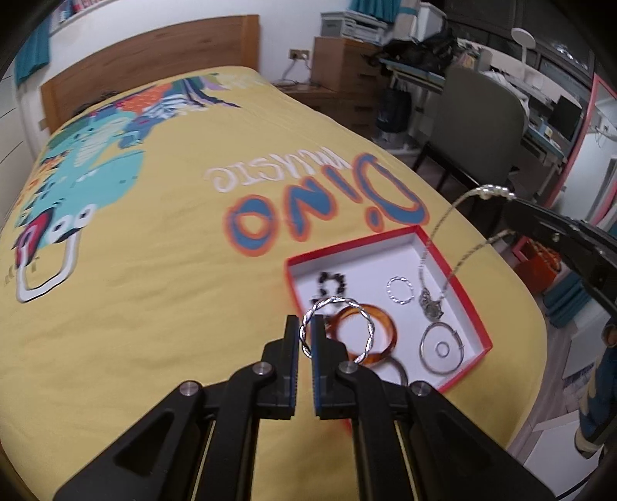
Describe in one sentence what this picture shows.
A robot gripper holds a silver twisted ring-shaped bangle above a red-rimmed white box of jewellery on a yellow printed bedspread, while another gripper at the right holds up a necklace.
How far is point (177, 174) from me, looking through this camera? A rough figure will do.
Around 0.42 m
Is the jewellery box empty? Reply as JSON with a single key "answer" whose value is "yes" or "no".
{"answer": "no"}
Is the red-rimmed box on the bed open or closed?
Open
